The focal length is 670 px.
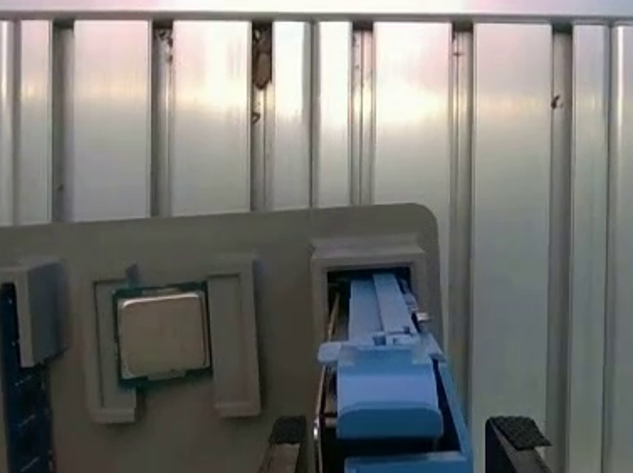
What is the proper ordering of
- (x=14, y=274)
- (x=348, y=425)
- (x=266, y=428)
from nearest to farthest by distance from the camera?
(x=348, y=425) → (x=14, y=274) → (x=266, y=428)

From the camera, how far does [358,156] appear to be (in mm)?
265

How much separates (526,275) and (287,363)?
10.0 cm

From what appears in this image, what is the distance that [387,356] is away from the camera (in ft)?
0.41

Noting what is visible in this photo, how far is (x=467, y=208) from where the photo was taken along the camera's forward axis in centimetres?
26.4

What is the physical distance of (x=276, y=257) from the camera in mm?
259

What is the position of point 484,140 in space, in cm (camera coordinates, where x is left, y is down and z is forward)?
(-6.7, -3.9, 26.1)

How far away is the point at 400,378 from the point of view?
112 millimetres

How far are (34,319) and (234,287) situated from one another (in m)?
0.07

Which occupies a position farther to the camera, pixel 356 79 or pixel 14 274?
pixel 356 79

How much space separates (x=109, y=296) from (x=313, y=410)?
0.290 ft

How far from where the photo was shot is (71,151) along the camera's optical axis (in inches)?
10.83

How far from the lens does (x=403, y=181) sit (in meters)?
0.26

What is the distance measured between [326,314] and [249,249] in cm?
5.2

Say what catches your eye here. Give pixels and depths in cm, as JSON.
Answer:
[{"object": "memory stick", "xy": [29, 448], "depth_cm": 25.6}, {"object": "blue caddy", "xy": [402, 448], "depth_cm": 11.1}, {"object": "processor chip", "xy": [162, 334], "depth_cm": 25.6}]

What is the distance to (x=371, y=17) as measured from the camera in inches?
10.19

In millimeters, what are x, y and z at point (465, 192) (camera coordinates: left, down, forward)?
(-60, -18, 264)

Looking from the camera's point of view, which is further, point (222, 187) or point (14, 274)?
point (222, 187)
